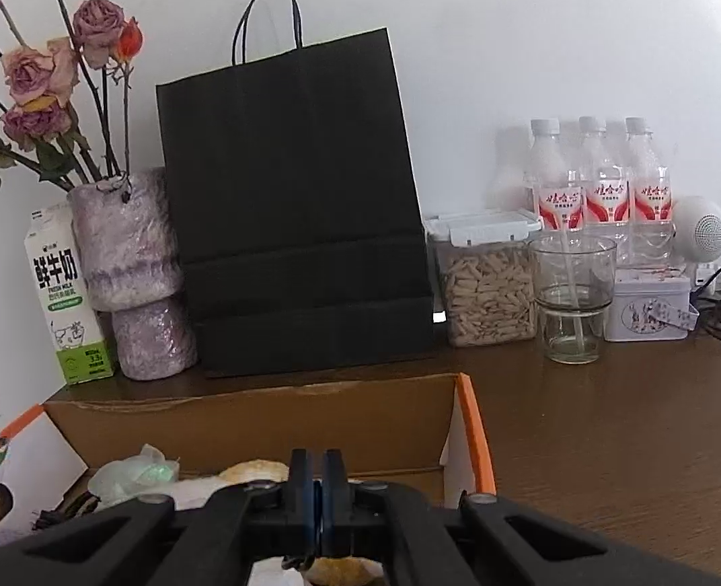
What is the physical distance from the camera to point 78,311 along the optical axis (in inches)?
21.77

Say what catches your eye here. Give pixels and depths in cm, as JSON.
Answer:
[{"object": "table", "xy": [650, 429], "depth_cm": 31.6}]

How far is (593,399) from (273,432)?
255 millimetres

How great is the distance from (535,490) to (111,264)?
463 millimetres

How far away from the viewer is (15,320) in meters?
0.67

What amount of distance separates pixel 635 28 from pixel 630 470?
522 millimetres

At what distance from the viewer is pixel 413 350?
502 mm

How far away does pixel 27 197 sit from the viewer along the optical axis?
24.09 inches

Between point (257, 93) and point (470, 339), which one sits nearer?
point (257, 93)

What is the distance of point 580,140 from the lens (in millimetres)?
515

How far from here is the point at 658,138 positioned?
1.726ft

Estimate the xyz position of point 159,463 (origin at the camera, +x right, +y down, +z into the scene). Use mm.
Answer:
(-118, 100, 265)

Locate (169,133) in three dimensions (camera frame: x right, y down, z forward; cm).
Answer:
(-19.6, -17.1, 47.9)

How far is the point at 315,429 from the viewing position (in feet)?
1.04

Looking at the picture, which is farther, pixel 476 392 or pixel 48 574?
pixel 476 392

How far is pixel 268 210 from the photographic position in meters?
0.49

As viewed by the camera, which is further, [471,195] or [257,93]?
[471,195]

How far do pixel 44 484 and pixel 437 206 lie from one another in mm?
494
